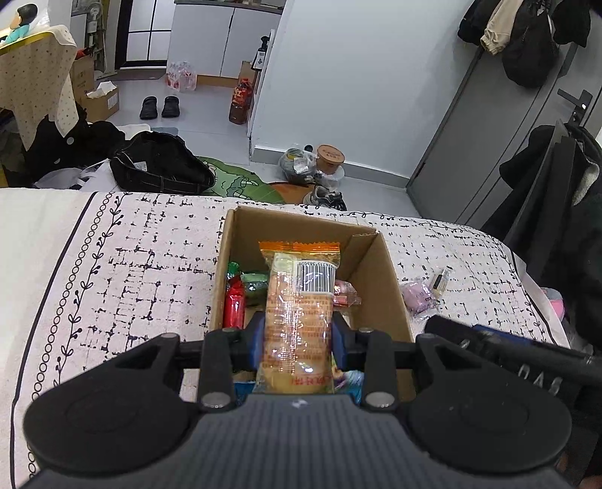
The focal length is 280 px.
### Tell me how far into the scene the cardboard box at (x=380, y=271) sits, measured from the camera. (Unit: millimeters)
274 millimetres

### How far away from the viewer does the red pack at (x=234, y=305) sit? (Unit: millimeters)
248 millimetres

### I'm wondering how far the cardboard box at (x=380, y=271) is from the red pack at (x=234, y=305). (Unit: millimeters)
146 millimetres

